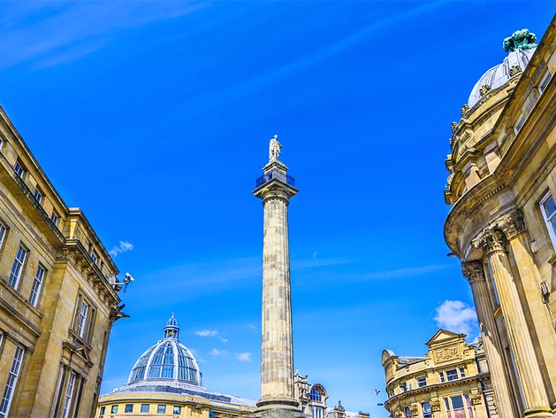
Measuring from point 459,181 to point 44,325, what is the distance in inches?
824

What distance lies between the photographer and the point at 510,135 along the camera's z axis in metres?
19.9

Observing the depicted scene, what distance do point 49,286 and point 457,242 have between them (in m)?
19.9

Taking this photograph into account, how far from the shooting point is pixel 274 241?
2908 centimetres

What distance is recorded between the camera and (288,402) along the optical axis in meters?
24.2

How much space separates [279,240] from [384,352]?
31.2 metres

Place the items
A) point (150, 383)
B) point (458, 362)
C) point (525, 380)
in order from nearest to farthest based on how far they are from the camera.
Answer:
point (525, 380) < point (458, 362) < point (150, 383)

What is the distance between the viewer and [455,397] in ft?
145

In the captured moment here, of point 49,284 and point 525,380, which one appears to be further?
point 49,284

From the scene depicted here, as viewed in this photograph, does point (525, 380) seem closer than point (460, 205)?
Yes

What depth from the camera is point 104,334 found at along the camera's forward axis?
28792 millimetres

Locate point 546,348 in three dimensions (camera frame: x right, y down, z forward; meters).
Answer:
(9.34, 4.84, 16.78)

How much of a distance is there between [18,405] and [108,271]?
11.0m

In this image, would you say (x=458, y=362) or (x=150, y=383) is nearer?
(x=458, y=362)

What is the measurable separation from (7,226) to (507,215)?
65.7ft

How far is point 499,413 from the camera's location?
20.9 m

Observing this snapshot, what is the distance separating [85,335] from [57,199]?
295 inches

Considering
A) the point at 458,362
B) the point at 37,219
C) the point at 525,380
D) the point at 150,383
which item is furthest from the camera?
the point at 150,383

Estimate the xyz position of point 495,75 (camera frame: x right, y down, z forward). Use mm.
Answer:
(13274, -8122, 29463)

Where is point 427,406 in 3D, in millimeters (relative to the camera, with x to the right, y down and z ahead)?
(14337, 18969, 46281)

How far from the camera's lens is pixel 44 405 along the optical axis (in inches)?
800

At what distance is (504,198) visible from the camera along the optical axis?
1978 centimetres

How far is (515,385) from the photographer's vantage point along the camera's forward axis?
20566 millimetres
